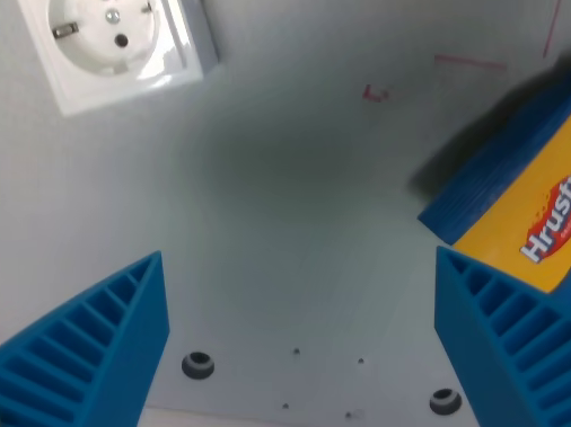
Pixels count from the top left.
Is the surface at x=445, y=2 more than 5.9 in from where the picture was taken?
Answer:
yes
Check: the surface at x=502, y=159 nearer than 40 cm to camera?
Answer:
yes
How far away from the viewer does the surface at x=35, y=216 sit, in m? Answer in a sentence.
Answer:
In camera coordinates, the surface at x=35, y=216 has a depth of 0.346 m.
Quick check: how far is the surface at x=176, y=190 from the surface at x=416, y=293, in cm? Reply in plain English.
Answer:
Straight-line distance, the surface at x=176, y=190 to the surface at x=416, y=293: 13.6 cm.
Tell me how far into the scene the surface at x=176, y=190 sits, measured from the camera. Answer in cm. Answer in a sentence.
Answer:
The surface at x=176, y=190 is at a depth of 34.1 cm.
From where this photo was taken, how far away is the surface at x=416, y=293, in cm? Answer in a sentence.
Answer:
From where the picture was taken, the surface at x=416, y=293 is about 36.1 cm away.
